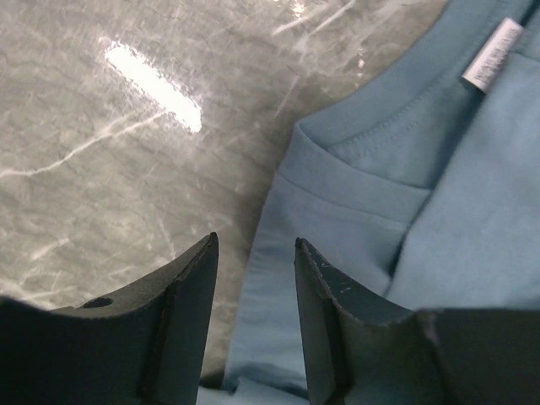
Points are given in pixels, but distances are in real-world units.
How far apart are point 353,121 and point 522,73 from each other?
0.222ft

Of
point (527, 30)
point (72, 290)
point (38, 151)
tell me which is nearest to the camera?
point (527, 30)

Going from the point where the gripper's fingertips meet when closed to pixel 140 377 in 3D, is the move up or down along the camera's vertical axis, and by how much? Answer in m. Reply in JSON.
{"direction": "down", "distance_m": 0.017}

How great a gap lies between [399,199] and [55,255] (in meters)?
0.187

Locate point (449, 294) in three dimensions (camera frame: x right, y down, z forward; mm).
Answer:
(104, 52, 189)

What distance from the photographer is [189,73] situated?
0.141 metres

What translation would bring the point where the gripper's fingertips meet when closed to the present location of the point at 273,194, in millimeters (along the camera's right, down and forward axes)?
(8, -23, 9)

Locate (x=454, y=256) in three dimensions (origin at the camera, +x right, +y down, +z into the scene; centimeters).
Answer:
(10.1, 2.8, 17.9)

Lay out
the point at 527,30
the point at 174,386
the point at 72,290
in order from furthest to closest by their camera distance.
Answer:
the point at 72,290
the point at 527,30
the point at 174,386

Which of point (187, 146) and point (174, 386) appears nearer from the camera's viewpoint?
point (174, 386)

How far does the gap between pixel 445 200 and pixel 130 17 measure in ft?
0.530

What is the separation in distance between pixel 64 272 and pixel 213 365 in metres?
0.113

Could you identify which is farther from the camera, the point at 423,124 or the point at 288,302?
the point at 288,302

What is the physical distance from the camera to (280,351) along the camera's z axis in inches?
8.64

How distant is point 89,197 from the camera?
0.166m

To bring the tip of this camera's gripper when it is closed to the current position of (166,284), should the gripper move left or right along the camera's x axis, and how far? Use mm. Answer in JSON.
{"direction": "left", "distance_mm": 22}

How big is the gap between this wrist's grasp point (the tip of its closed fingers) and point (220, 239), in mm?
36

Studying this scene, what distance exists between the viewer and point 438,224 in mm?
168

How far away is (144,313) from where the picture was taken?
0.066 meters

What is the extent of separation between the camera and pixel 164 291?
0.085 metres

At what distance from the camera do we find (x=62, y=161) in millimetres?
157

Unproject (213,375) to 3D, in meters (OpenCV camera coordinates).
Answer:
(-0.038, 0.120, 0.230)

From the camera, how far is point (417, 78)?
142 millimetres

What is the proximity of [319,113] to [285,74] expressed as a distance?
0.022 m

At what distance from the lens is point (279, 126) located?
5.98 inches

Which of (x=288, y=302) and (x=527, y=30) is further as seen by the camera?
(x=288, y=302)
